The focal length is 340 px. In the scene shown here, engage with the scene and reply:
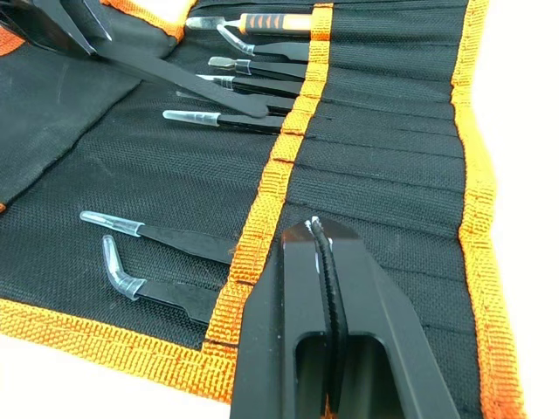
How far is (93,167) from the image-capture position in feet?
0.447

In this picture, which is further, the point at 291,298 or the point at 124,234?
the point at 124,234

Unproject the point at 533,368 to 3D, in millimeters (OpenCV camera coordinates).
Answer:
(59, 39, 82)

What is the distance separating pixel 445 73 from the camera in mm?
155

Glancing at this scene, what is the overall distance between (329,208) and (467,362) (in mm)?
57

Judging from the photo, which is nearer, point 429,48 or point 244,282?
point 244,282

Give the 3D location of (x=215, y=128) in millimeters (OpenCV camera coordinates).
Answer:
(-28, -32, 145)

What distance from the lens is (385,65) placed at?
16.2 cm

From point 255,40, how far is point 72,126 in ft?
0.330

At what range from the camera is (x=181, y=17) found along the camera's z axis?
200mm

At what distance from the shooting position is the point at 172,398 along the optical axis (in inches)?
3.32

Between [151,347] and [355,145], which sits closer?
[151,347]

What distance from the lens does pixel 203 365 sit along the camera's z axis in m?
0.088

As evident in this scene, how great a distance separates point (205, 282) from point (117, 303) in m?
0.027

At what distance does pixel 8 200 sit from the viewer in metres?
0.125

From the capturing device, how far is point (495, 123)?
13.4 centimetres

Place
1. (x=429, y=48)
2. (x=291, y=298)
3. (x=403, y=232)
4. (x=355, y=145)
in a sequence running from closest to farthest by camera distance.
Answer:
(x=291, y=298), (x=403, y=232), (x=355, y=145), (x=429, y=48)

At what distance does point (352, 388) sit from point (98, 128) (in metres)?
0.148

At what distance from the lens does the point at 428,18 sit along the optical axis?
165 millimetres

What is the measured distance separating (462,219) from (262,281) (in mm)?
75

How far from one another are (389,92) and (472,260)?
0.284ft

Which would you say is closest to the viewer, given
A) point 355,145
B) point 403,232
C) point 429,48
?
point 403,232

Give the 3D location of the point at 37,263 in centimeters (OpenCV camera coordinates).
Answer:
(-8.0, 1.9, 11.1)
